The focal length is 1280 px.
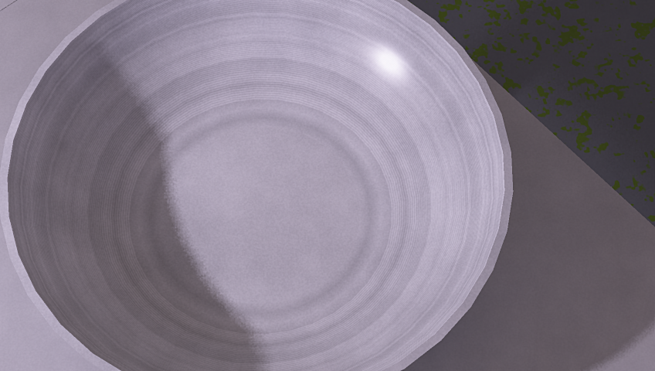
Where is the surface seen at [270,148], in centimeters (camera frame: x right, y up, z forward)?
(-2.2, 1.4, 50.3)

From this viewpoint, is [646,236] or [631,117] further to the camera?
[631,117]

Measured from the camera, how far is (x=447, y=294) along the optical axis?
1.472 feet

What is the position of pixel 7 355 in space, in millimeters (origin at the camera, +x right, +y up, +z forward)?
(-117, -62, 467)

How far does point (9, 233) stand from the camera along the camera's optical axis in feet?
1.46

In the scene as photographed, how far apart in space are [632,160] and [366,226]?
660mm

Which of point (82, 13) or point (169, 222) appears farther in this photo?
point (82, 13)

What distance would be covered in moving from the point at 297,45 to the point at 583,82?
66.9 centimetres

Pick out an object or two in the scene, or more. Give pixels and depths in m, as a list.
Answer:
- bowl (256,185): 0.496 m

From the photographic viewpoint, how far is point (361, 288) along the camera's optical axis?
1.559 ft

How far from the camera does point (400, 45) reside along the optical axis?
49.7cm

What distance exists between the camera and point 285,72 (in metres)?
0.51

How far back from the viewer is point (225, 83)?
20.16 inches

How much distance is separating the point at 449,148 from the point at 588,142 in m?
0.65

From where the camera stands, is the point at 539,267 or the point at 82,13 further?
the point at 82,13

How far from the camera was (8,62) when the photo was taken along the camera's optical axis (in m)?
0.53

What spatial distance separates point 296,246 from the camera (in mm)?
484

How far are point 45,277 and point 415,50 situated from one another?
0.16 meters
